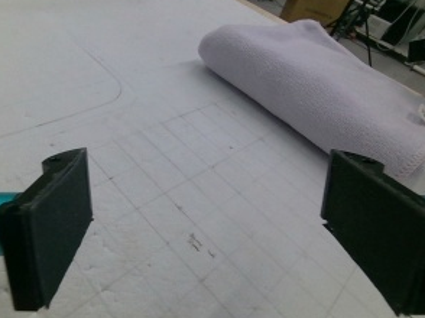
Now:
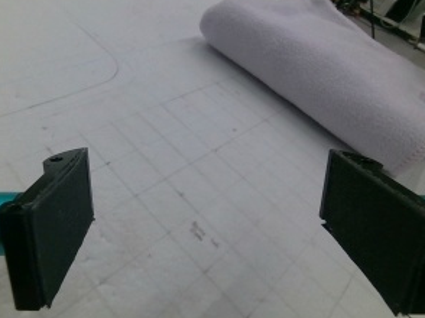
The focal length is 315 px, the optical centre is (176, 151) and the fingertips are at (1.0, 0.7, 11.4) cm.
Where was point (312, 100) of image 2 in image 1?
[304, 120]
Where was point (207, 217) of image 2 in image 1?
[204, 229]
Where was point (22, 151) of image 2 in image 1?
[31, 165]
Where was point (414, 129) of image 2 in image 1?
[400, 147]
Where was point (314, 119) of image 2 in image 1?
[307, 138]
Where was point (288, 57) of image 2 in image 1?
[281, 79]
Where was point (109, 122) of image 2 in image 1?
[112, 139]
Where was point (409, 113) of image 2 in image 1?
[396, 132]
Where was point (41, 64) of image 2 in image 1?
[49, 85]
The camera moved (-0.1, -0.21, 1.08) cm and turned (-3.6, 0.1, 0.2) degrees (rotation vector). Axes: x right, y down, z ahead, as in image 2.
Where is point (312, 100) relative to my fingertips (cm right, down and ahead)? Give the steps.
In image 1: (304, 120)
Lens distortion: small
With the camera's turn undone = (304, 120) rotated by (3.6, -0.1, -0.2) degrees = (304, 99)
Parallax in x = 304 - 312 = -8 px, too small to triangulate
Depth ≈ 22.3 cm
Right of the camera = (x - centre x) × depth / focal length = (312 - 176) × 22.3 / 315 = 9.6 cm
Down from the camera = (y - centre y) × depth / focal length = (100 - 151) × 22.3 / 315 = -3.6 cm
Offset = (right, down, depth) - fingertips = (9.6, -3.6, 22.3) - (1.0, 0.7, 11.4) = (8.6, -4.3, 10.9) cm
Between the fingers? no
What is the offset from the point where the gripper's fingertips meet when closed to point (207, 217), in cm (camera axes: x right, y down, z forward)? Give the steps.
In image 1: (204, 229)
Lens distortion: small
With the camera's turn undone = (204, 229) rotated by (3.6, -0.1, -0.2) degrees = (203, 208)
Parallax in y = 208 - 217 = -9 px, too small to triangulate
Depth ≈ 15.4 cm
Right of the camera = (x - centre x) × depth / focal length = (207 - 176) × 15.4 / 315 = 1.5 cm
Down from the camera = (y - centre y) × depth / focal length = (217 - 151) × 15.4 / 315 = 3.2 cm
Offset = (right, down, depth) - fingertips = (1.5, 3.2, 15.4) - (1.0, 0.7, 11.4) = (0.5, 2.5, 4.0) cm
Between the fingers? no
